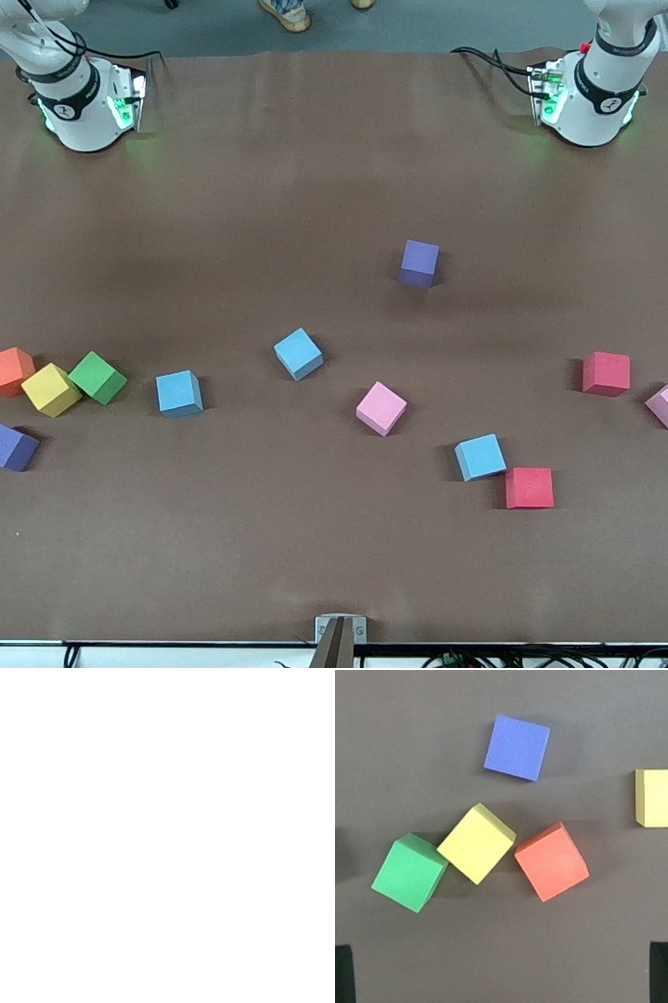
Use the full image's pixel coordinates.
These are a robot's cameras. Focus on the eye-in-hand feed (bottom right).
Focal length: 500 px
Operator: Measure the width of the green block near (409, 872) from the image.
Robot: Around 65 mm across.
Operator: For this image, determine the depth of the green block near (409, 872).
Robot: Close to 555 mm.
